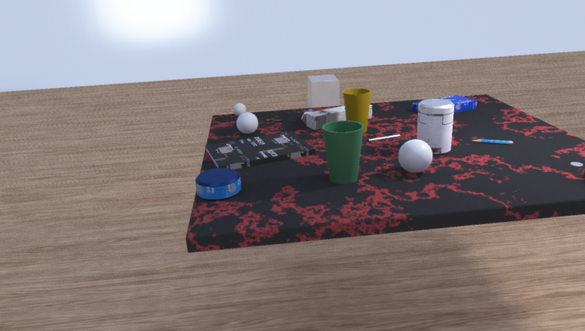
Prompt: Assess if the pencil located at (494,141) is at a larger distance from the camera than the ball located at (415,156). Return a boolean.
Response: True

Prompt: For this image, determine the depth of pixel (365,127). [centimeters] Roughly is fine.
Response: 120

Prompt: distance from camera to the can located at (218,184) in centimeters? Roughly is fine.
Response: 86

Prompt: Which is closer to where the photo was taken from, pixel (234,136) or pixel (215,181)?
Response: pixel (215,181)

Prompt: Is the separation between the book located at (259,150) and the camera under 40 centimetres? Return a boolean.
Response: False

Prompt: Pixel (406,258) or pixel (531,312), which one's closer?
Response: pixel (531,312)

